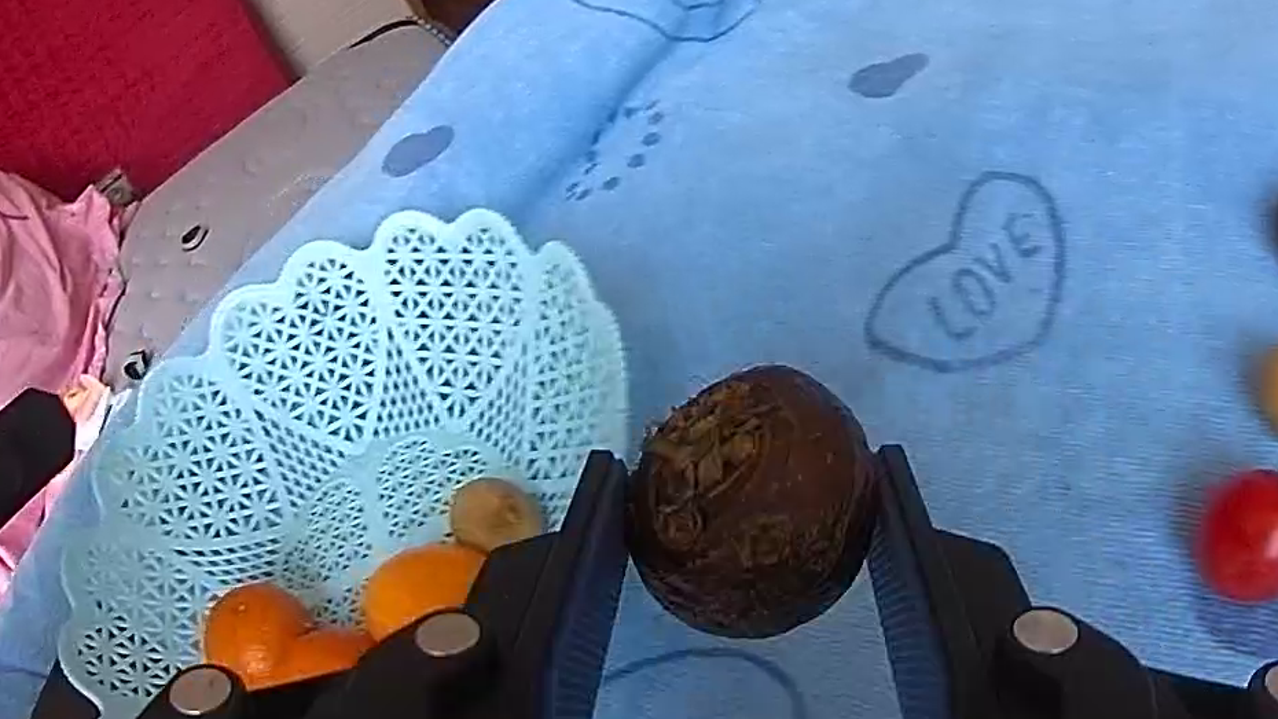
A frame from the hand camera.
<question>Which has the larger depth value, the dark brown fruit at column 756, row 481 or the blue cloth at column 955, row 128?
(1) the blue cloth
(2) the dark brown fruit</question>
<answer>1</answer>
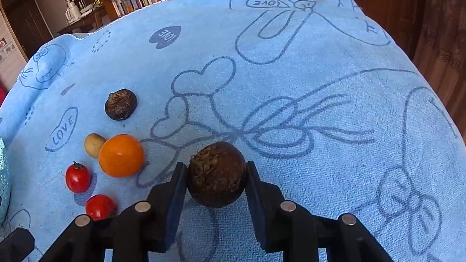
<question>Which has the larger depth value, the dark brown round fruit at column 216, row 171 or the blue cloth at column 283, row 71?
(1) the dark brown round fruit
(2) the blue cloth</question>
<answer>2</answer>
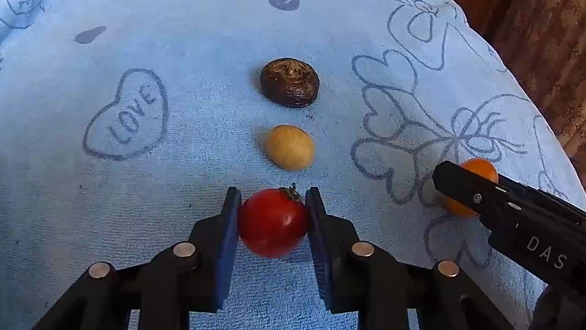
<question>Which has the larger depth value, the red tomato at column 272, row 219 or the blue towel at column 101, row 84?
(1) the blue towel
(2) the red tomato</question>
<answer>1</answer>
